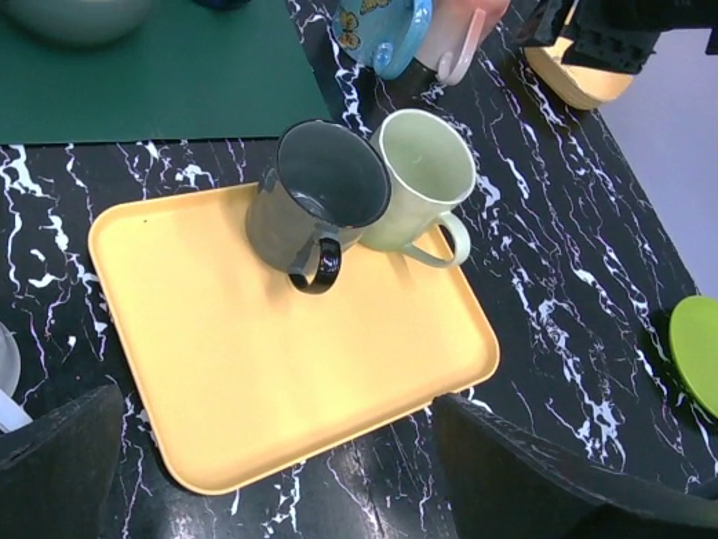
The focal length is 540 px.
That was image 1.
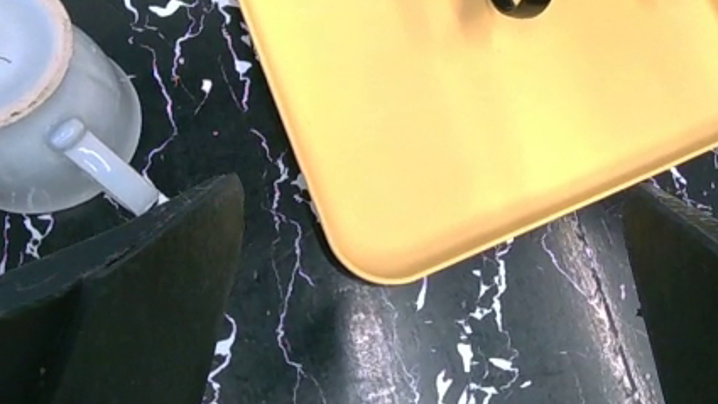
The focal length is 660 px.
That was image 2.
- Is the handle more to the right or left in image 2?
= left
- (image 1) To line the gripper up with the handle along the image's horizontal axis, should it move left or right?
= left
